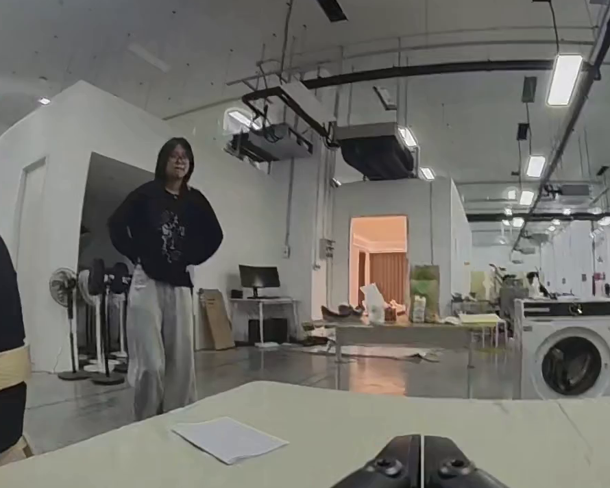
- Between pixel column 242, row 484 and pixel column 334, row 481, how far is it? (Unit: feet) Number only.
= 0.5
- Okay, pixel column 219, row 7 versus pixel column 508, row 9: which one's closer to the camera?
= pixel column 508, row 9
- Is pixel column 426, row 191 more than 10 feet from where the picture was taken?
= Yes
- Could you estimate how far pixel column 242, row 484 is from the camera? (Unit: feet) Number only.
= 1.8
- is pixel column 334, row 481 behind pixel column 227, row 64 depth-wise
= No
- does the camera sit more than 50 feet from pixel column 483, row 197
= No
